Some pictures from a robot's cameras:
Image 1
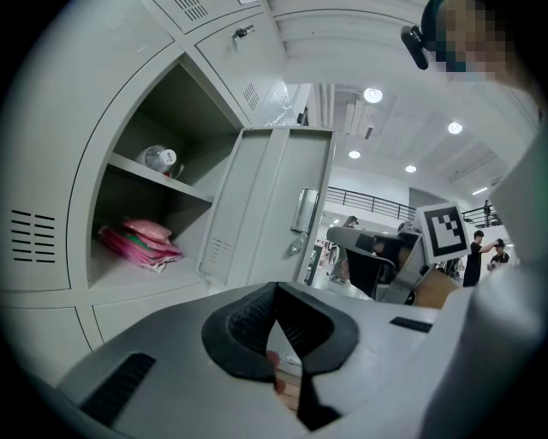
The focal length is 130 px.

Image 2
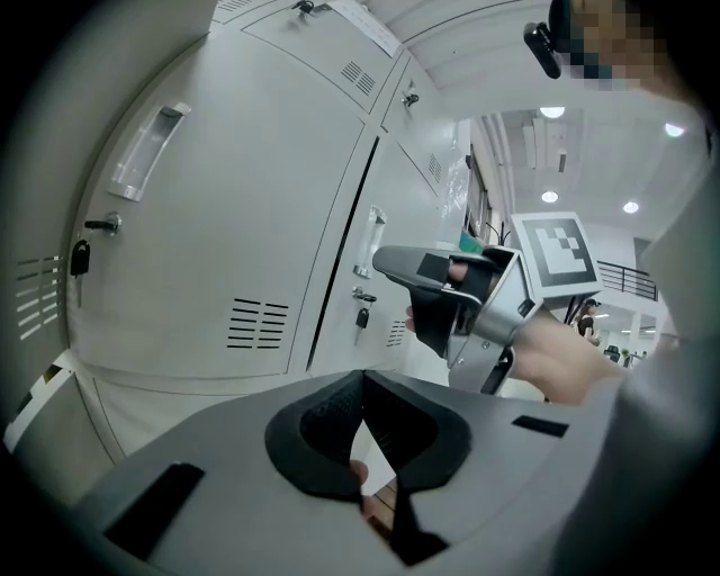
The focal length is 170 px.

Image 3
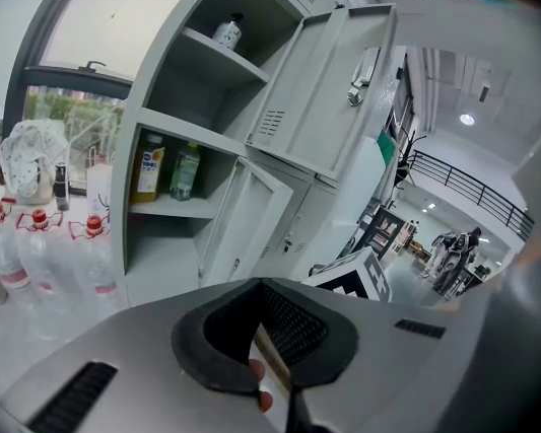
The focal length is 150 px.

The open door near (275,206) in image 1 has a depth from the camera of 267 mm.
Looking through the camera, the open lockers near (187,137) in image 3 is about 266 mm away.
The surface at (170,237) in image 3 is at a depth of 549 mm.
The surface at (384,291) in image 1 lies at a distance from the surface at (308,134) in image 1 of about 331 mm.
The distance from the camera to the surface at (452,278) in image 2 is 126 mm.
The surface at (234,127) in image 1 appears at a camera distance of 313 mm.
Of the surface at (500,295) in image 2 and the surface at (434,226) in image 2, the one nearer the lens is the surface at (500,295) in image 2.
